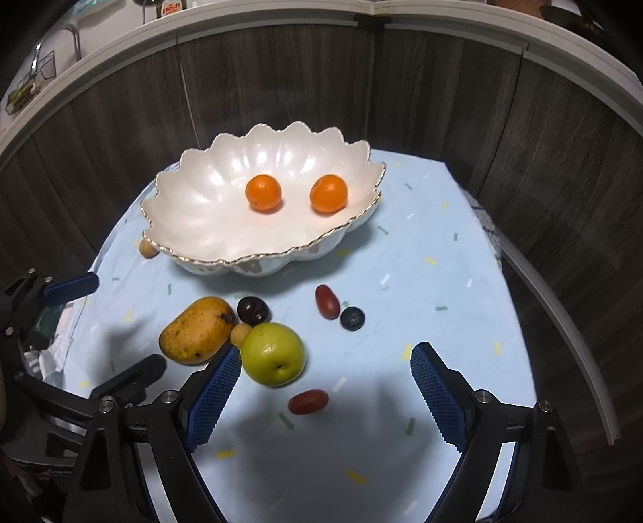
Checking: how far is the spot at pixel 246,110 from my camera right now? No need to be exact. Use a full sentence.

The depth of the spot at pixel 246,110 is 44 cm.

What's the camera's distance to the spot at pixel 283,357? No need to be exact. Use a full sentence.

Along the camera's viewing axis, the spot at pixel 283,357 is 16 cm out.

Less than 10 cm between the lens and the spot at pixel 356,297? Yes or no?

no

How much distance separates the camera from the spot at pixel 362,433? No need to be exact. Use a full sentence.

From the lens, the spot at pixel 362,433 is about 16 cm away.

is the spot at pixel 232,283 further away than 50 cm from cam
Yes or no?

no

